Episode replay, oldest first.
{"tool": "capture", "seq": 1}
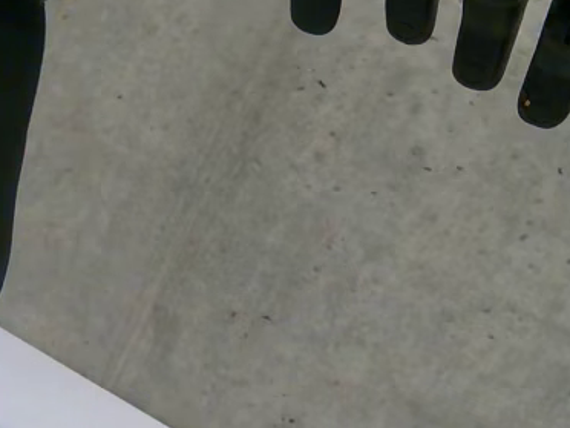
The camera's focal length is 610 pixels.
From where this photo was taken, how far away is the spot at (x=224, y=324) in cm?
The depth at the spot at (x=224, y=324) is 68.1 cm.
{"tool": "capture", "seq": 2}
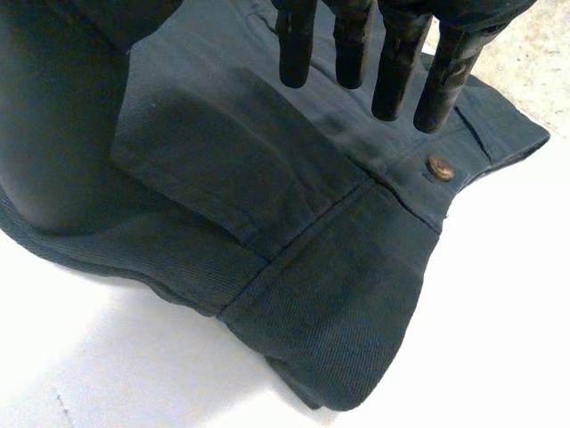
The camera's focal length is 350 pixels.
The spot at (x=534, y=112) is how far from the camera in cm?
The estimated depth of the spot at (x=534, y=112) from the camera is 57.0 cm.
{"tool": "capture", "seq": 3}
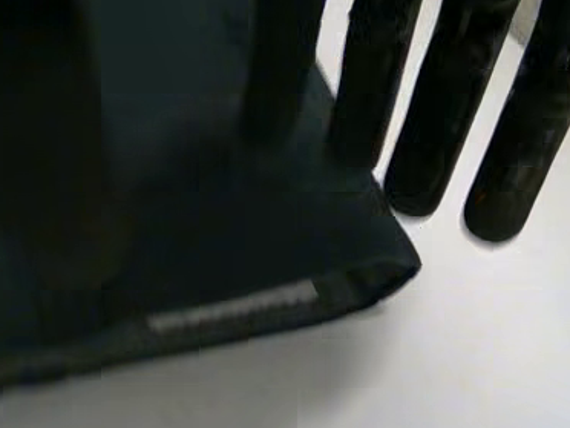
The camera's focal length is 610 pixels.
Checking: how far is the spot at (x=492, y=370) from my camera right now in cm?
Looking through the camera, the spot at (x=492, y=370) is about 25.6 cm away.
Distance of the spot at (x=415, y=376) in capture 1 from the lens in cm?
The z-distance from the camera to the spot at (x=415, y=376) in capture 1 is 63.3 cm.
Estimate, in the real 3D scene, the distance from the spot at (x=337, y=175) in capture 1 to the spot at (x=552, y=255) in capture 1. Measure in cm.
A string stretched from the spot at (x=337, y=175) in capture 1 to the spot at (x=552, y=255) in capture 1 would measure 23.6 cm.
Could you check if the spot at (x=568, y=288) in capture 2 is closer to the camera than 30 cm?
yes
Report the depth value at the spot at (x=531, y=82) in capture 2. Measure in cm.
From the lens, the spot at (x=531, y=82) in capture 2 is about 56.2 cm away.
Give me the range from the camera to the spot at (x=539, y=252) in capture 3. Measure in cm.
By my estimate, the spot at (x=539, y=252) in capture 3 is 34.8 cm from the camera.
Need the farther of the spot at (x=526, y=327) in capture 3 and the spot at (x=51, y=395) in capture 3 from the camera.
Looking at the spot at (x=526, y=327) in capture 3 and the spot at (x=51, y=395) in capture 3, the one further back is the spot at (x=526, y=327) in capture 3.
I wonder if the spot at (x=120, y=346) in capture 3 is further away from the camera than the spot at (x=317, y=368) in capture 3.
no
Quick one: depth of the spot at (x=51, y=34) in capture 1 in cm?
The range from the camera to the spot at (x=51, y=34) in capture 1 is 74.7 cm.
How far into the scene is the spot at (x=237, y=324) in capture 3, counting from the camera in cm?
Along the camera's viewing axis, the spot at (x=237, y=324) in capture 3 is 19.7 cm out.
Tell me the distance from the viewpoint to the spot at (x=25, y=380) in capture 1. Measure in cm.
Seen from the camera, the spot at (x=25, y=380) in capture 1 lies at a depth of 64.2 cm.
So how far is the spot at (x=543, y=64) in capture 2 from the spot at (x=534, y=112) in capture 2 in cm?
As the crow flies, the spot at (x=543, y=64) in capture 2 to the spot at (x=534, y=112) in capture 2 is 7.4 cm.
